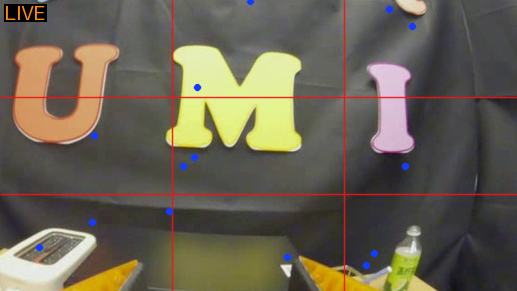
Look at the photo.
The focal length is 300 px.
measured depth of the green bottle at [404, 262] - 502 mm
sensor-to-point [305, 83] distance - 851 mm
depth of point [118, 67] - 740 mm
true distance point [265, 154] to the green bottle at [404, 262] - 463 mm
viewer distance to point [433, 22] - 928 mm
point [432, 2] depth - 945 mm
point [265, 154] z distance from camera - 795 mm
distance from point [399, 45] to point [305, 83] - 406 mm
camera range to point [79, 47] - 714 mm
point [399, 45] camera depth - 909 mm
